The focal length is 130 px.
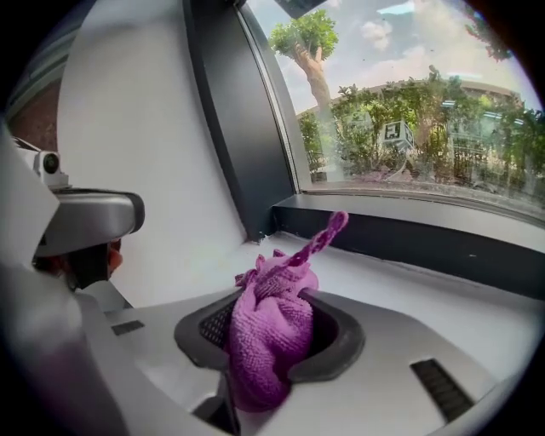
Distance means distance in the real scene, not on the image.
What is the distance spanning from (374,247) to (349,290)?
0.057m

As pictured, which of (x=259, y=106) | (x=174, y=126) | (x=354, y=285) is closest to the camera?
(x=354, y=285)

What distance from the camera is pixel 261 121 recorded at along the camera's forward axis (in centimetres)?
18.3

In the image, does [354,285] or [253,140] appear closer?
[354,285]

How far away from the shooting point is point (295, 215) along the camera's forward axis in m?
0.195

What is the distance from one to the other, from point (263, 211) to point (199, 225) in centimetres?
10.8

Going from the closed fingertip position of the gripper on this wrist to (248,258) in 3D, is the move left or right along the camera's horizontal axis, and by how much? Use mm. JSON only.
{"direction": "left", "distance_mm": 32}

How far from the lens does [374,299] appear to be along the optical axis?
88 mm

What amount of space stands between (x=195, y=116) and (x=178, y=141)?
0.053 meters

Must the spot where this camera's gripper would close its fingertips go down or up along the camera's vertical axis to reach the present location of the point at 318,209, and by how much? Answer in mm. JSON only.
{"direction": "up", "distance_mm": 69}

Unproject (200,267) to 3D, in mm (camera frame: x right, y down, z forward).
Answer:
(-125, 79, 201)

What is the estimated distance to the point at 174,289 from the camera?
0.561ft

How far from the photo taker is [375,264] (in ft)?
0.383

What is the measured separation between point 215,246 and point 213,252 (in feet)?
0.037

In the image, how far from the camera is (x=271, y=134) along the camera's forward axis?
19.9 cm

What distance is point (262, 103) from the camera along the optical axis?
0.176 meters

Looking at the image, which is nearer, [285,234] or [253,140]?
[253,140]

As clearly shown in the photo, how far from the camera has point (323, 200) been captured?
7.35 inches

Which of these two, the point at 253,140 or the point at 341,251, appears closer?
the point at 341,251

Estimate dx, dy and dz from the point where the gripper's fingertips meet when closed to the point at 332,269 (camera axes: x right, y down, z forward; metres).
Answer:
(0.076, 0.001, 0.028)

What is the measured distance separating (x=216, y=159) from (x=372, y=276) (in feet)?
0.871

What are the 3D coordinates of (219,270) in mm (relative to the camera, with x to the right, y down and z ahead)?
(-86, 78, 193)

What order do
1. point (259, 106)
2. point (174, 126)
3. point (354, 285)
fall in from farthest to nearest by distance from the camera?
point (259, 106)
point (174, 126)
point (354, 285)

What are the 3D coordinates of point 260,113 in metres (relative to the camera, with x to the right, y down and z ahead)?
(-0.020, -0.183, 0.178)

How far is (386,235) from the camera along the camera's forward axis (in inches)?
4.18

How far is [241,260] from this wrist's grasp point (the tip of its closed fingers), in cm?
10.5

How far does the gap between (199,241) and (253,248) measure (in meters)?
0.092
